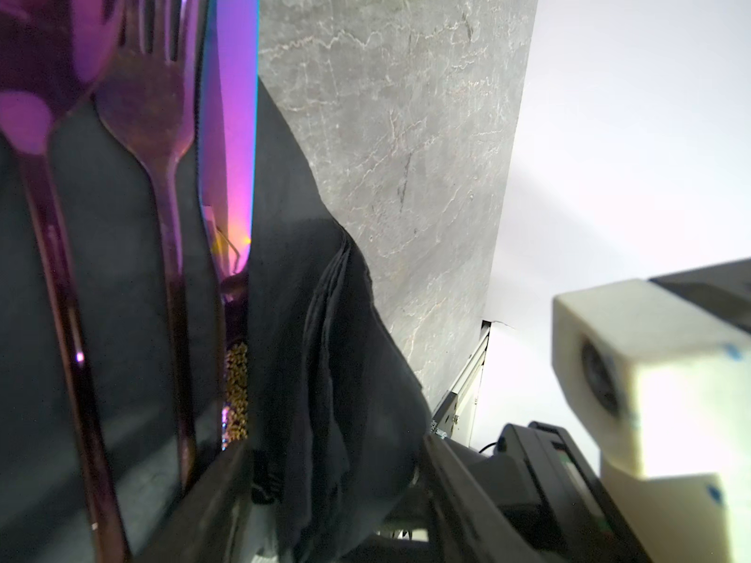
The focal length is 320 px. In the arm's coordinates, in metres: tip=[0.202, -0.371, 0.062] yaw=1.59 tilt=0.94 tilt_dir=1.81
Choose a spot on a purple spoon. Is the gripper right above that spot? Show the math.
Purple spoon: pixel (19, 57)
Spot straight below the gripper: (236, 403)
Gap right in the image ~ -0.041 m
Gap up in the image ~ 0.096 m
Image right, in the arm's axes = (cos(yaw), sin(yaw)) = (cos(1.59), sin(1.59)) = (-0.019, 1.000)
Image up, in the arm's axes = (-sin(yaw), cos(yaw)) = (-1.000, -0.019)
Move = gap right * image right + gap up * image up = -0.041 * (-0.019, 1.000) + 0.096 * (-1.000, -0.019) = (-0.095, -0.043) m
New position = tip + move = (0.202, -0.371) + (-0.095, -0.043) = (0.107, -0.414) m
Length of the move = sqrt((-0.095)**2 + (-0.043)**2) = 0.104 m
Lined up (within 0.02 m)? 0.104 >= 0.02, so no
